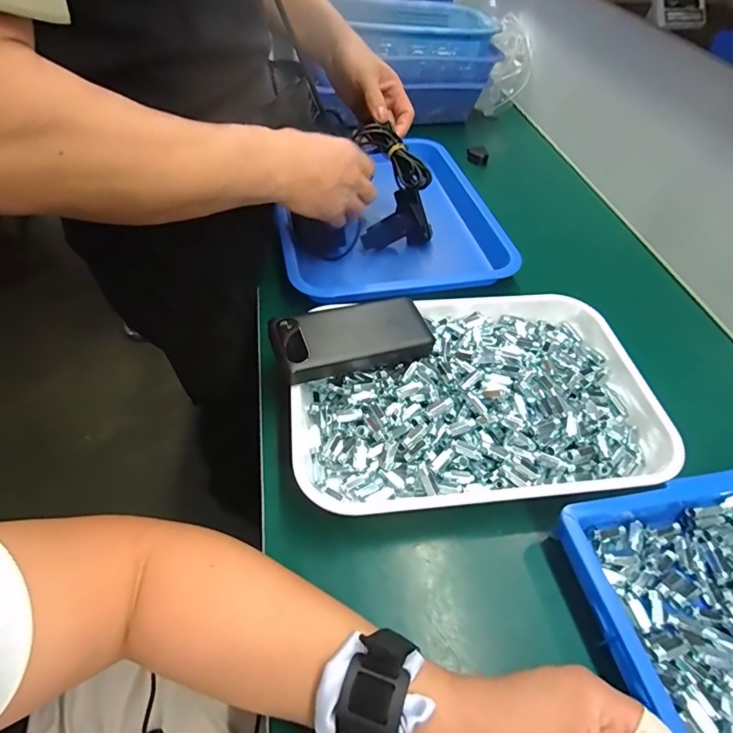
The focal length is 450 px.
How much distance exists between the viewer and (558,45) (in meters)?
0.86

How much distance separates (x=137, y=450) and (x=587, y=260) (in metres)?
1.20

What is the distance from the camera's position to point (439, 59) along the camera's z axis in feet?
2.71

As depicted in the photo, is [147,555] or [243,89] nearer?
[147,555]

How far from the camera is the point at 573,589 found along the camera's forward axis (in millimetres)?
358

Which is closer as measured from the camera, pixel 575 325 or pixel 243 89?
pixel 243 89

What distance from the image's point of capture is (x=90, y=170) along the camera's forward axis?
0.28m

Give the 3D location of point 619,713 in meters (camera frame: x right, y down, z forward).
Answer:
(0.137, 0.188, 0.243)

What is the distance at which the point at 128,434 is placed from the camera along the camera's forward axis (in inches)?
52.12

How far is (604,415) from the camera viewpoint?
1.407 ft

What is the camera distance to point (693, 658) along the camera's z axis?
1.058 feet

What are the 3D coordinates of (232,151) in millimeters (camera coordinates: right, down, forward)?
(-106, -171, 356)

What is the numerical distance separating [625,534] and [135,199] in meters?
0.45

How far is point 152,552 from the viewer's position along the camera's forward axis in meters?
0.30

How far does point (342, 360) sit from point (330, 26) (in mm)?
444

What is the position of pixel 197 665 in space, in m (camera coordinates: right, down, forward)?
(-0.102, 0.180, 0.270)

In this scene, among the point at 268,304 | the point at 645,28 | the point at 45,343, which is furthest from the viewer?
the point at 45,343

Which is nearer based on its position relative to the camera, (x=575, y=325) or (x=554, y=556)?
(x=554, y=556)

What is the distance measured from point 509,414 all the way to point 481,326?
12.2 cm

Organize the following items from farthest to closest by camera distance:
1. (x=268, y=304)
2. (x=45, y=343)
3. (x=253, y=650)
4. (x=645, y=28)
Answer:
(x=45, y=343)
(x=645, y=28)
(x=268, y=304)
(x=253, y=650)

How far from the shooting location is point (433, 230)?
644 mm

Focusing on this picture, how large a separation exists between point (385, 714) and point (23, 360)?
1641 mm

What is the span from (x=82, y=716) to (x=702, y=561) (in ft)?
1.77
